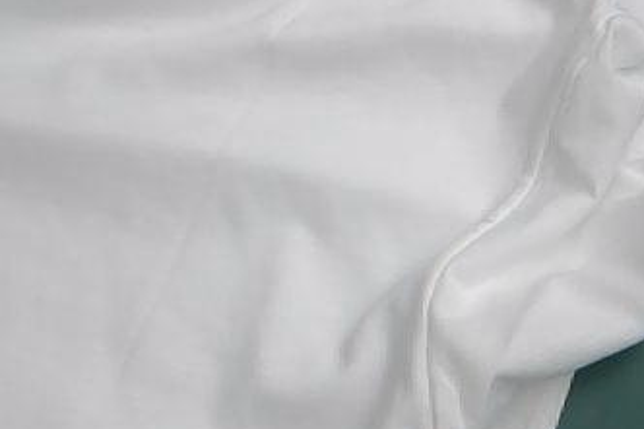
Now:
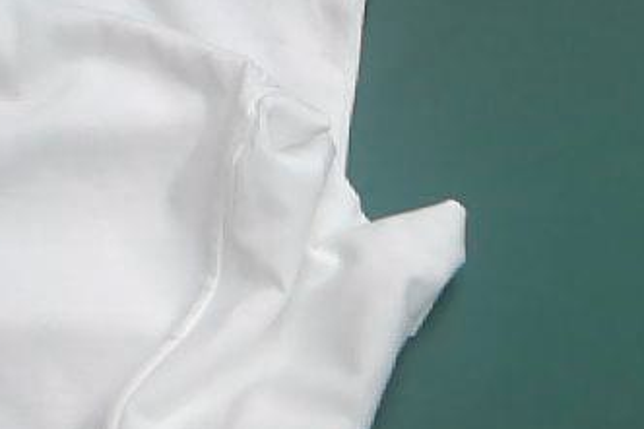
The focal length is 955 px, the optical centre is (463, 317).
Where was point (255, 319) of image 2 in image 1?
[563, 217]
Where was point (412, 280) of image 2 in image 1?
out of view
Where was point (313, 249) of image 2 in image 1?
[625, 166]
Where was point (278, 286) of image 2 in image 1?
[590, 192]
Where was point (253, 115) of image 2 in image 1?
[601, 32]
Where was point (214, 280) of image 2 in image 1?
[530, 179]
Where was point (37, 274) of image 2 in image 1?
[383, 147]
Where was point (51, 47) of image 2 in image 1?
out of view
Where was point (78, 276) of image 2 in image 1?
[416, 155]
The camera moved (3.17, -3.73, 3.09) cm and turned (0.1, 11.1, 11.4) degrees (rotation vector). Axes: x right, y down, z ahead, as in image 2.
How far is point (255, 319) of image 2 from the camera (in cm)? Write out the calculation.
Match in image 1: (563, 217)
Lens distortion: small
Corrected for the turn = (563, 217) rotated by (-0.1, -11.1, -11.4) degrees = (357, 219)
Disparity in x = 357 - 255 = 102 px
Pixels from centre = 357 - 463 = -106 px
Depth = (focal length * move right - pixels from centre * move ahead) / disparity = (955 * 3.17 - (-106) * 3.09) / 102 = (3027.35 - (-327.54)) / 102 = 3354.89 / 102 = 32.9 cm
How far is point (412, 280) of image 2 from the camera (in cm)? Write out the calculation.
Match in image 1: out of view, so can't triangulate
Depth: about 33.0 cm
